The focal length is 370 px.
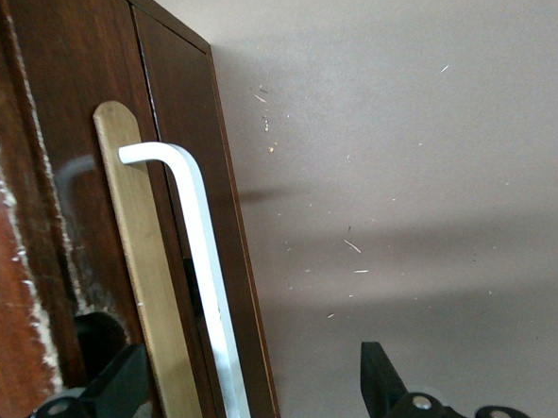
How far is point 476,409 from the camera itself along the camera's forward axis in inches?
11.71

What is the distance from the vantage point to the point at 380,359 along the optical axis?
0.132m

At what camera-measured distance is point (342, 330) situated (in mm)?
311

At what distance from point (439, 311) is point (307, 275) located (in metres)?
0.110

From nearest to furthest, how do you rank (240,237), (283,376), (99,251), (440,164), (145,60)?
(99,251)
(145,60)
(440,164)
(240,237)
(283,376)

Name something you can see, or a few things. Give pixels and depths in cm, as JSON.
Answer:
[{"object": "thin light strip", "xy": [146, 291], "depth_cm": 15.8}]

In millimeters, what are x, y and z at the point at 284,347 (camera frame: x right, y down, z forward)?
(5, 125, 324)

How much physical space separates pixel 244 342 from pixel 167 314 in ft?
0.398

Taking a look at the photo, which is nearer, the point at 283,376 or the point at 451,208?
the point at 451,208

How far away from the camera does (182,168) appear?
0.156 metres

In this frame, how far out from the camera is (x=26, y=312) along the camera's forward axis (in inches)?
4.56

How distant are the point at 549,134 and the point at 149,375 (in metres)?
0.296

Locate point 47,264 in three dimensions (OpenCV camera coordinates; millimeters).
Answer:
(-76, 18, 119)

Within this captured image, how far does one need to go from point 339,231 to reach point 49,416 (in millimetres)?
234

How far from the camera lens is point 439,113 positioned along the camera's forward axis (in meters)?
0.273

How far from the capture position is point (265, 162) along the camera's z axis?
11.98 inches

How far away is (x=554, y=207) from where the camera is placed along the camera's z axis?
0.265 meters

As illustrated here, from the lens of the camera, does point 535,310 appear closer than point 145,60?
No
